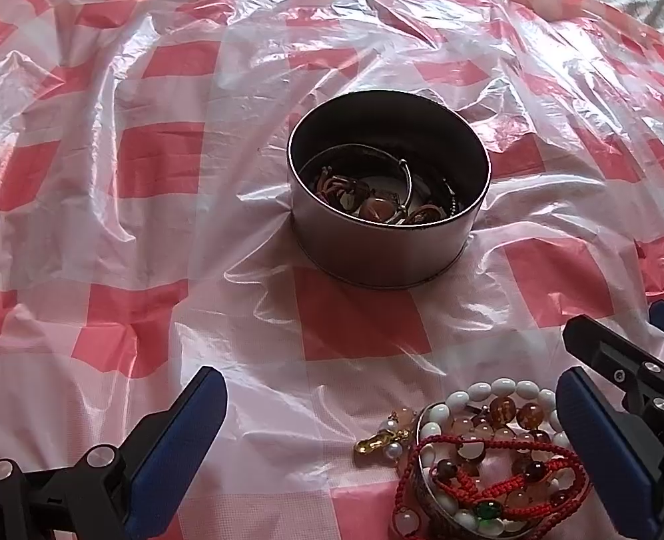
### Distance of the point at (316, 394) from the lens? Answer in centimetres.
Around 15.6 centimetres.

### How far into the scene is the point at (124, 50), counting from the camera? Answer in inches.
Around 10.3 inches.

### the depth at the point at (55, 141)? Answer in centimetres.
Around 21.6 centimetres.

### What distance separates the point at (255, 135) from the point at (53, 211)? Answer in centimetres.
Around 13.0 centimetres.

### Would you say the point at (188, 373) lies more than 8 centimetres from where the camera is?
Yes.

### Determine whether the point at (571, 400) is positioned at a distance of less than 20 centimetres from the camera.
Yes.

